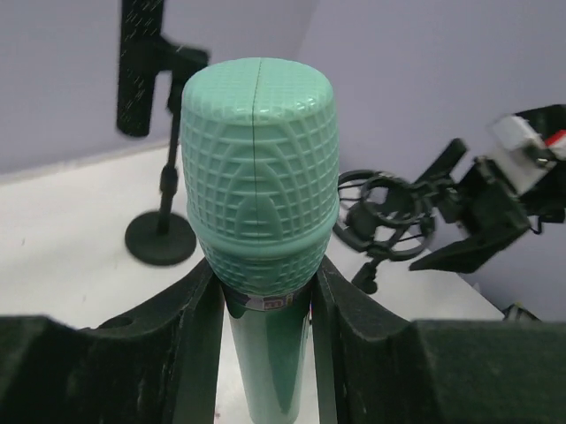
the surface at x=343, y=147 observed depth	87.7 cm
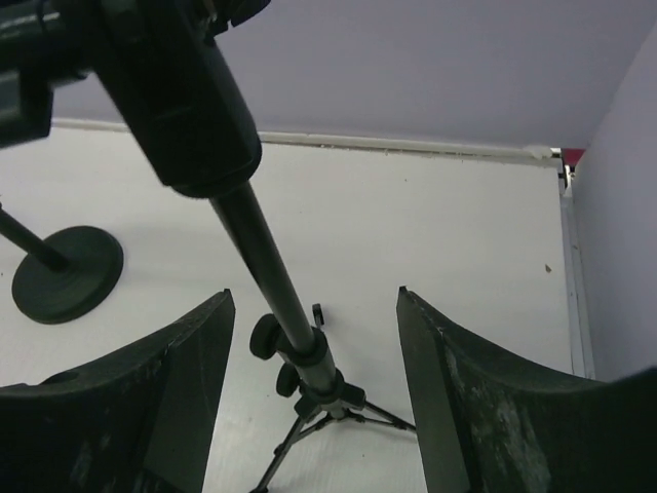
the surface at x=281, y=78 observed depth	44.2 cm
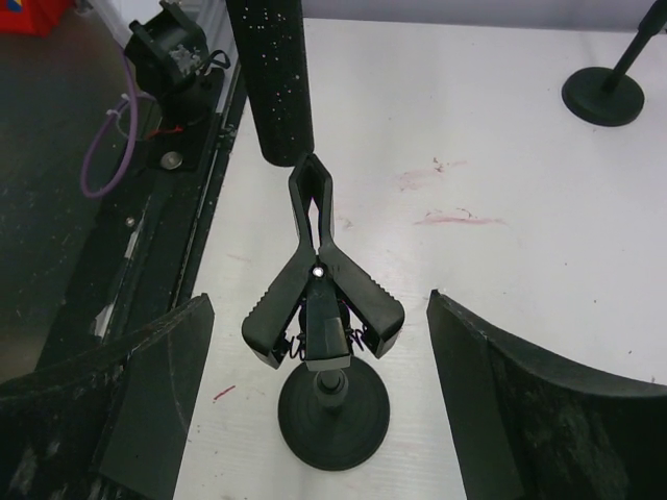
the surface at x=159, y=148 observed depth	55.8 cm
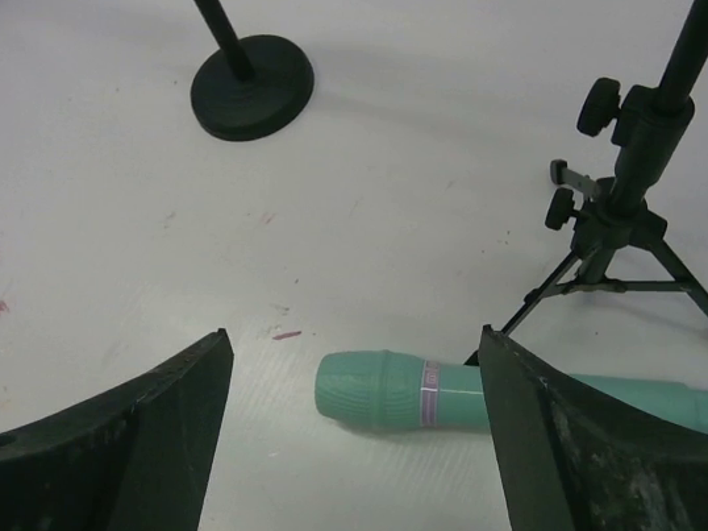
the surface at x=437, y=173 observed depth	38.4 cm
